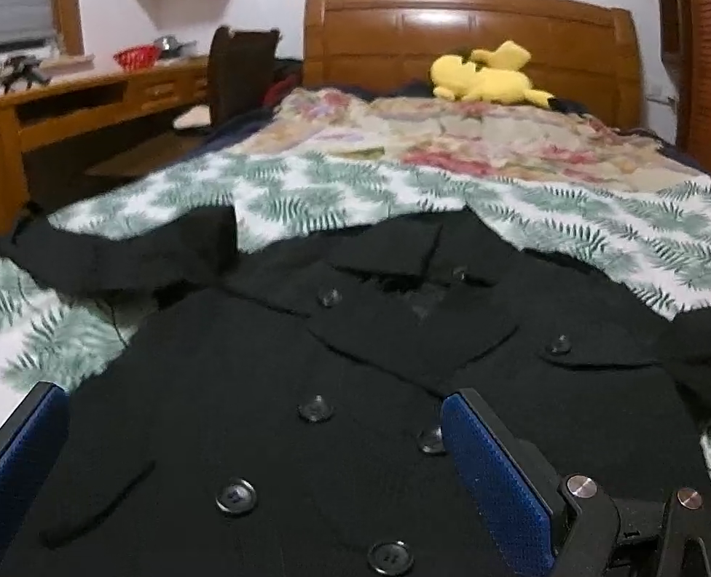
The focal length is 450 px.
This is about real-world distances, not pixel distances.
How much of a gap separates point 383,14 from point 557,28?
0.747 meters

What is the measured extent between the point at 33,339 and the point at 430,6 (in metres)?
1.856

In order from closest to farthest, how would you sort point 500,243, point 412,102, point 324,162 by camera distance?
point 500,243 < point 324,162 < point 412,102

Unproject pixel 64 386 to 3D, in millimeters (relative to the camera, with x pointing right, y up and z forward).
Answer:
(-232, -85, 304)

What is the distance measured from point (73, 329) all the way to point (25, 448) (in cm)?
35.2

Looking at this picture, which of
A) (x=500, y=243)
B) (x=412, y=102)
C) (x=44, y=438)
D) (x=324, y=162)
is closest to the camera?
(x=44, y=438)

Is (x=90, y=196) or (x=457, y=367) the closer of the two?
(x=457, y=367)

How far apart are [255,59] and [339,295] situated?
1269 millimetres

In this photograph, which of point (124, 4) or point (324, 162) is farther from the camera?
point (124, 4)

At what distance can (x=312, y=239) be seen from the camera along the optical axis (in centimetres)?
51.2

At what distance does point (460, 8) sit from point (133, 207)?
1.581 metres

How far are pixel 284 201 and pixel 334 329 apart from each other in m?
0.334

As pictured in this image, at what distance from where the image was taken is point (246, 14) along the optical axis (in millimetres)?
1822

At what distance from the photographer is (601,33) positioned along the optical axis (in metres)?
1.441

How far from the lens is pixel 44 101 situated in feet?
3.470

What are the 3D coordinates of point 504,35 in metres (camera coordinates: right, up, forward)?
(0.655, 0.982, 1.536)

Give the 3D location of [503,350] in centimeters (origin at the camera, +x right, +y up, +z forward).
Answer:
(12.7, -5.2, 36.4)

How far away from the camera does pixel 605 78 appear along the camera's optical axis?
148.7 cm

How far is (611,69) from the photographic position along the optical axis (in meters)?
1.471

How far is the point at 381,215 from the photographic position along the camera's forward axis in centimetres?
65.6

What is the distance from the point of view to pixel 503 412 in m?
0.298

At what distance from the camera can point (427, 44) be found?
5.328ft

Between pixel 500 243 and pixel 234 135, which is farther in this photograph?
pixel 234 135
